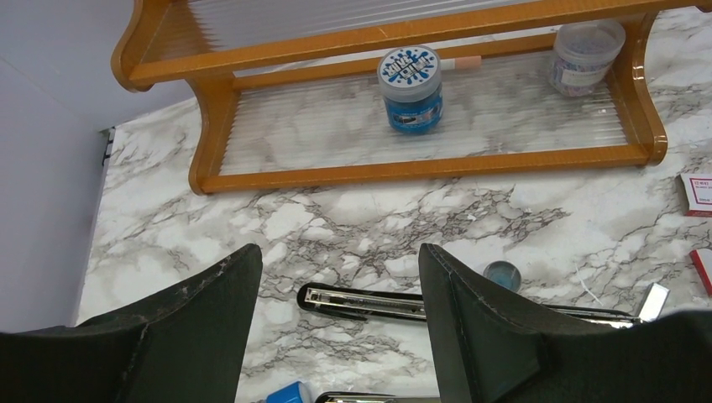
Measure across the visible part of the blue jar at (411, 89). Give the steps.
True size ≈ 5.9 cm
Opposite edges: (382, 93), (440, 87)
Apparent size = √((440 − 382)² + (93 − 87)²) = 58 px
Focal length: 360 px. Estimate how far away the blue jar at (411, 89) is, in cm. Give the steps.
Distance = focal length × true size / apparent size = 360 × 5.9 / 58 = 36.6 cm
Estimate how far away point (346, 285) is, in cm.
36.4
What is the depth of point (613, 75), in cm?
38.5
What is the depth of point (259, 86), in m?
0.519
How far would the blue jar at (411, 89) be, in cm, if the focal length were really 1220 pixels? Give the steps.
Distance = focal length × true size / apparent size = 1220 × 5.9 / 58 = 124.1 cm
